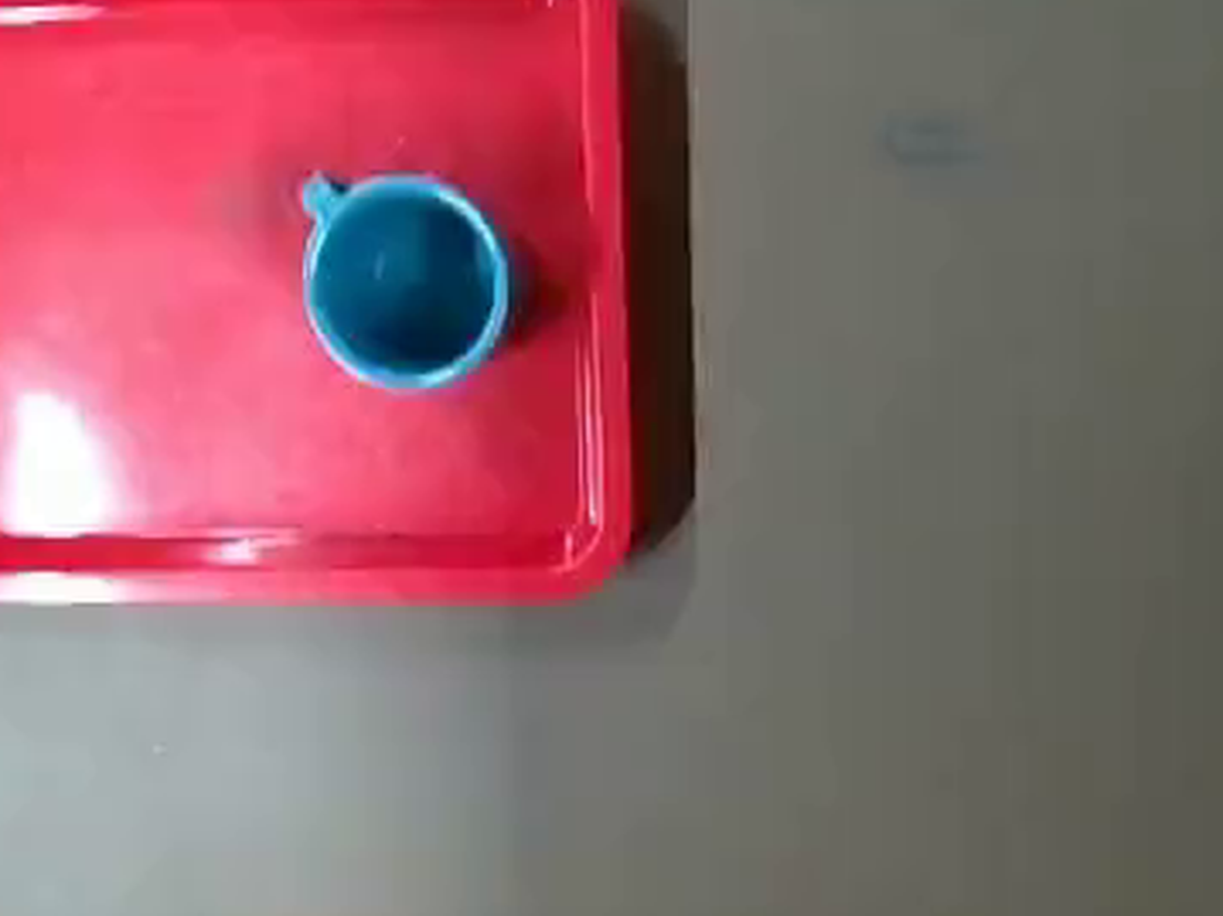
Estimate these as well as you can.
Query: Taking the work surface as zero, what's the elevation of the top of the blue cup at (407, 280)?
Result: It reaches 6.7 cm.
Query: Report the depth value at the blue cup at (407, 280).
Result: Maybe 53.8 cm.
